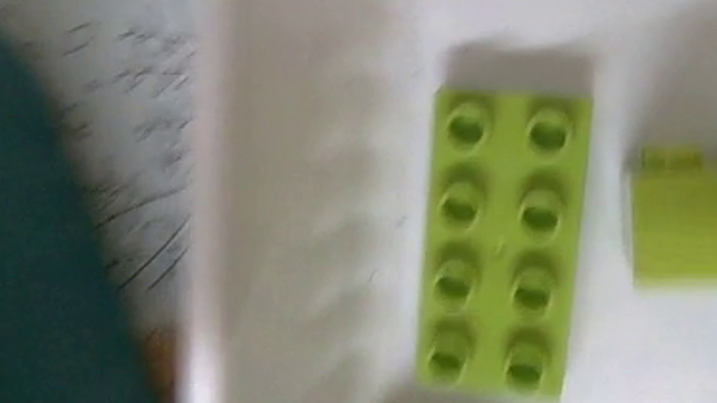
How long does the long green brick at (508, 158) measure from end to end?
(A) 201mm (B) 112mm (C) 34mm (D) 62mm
(D) 62mm

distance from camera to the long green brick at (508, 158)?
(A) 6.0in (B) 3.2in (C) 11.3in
(A) 6.0in

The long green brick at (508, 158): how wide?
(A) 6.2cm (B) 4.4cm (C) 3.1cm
(C) 3.1cm

